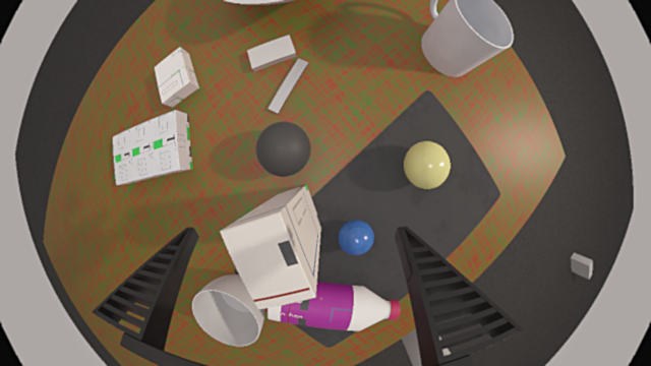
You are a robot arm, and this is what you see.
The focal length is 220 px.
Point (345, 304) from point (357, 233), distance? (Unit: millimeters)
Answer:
88 mm
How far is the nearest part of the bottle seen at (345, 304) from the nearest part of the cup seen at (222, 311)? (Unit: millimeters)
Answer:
8 mm
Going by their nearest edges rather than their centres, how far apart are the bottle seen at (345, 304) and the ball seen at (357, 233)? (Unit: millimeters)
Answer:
45 mm
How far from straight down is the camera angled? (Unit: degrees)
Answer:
5 degrees
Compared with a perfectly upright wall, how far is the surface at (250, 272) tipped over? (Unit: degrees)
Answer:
90 degrees
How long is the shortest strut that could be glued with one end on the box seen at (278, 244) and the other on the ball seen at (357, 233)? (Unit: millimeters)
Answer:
22 mm
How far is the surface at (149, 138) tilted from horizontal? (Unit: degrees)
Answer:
0 degrees
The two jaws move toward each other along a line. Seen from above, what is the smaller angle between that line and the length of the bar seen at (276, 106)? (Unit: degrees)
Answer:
60 degrees
